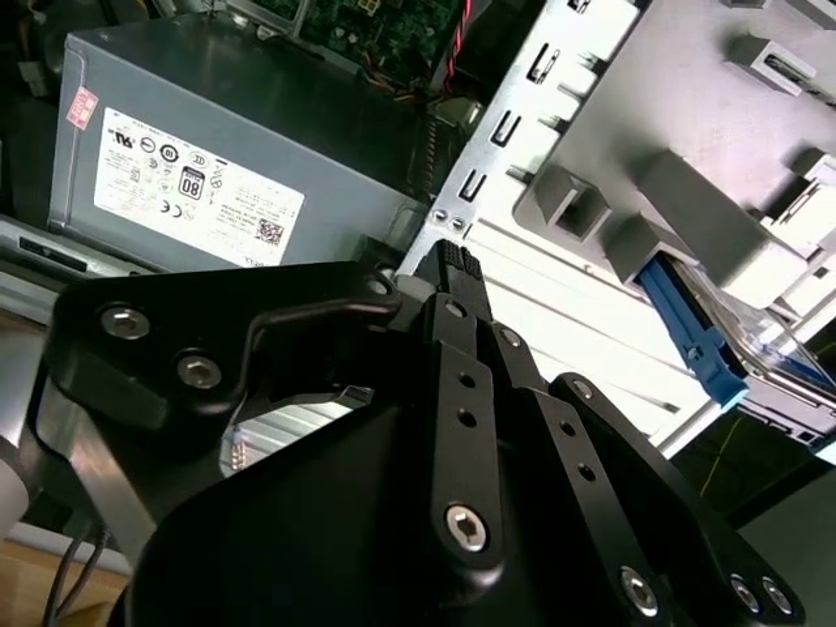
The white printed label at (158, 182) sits 7.9 inches from the camera.
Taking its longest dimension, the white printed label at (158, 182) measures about 3.0 inches.
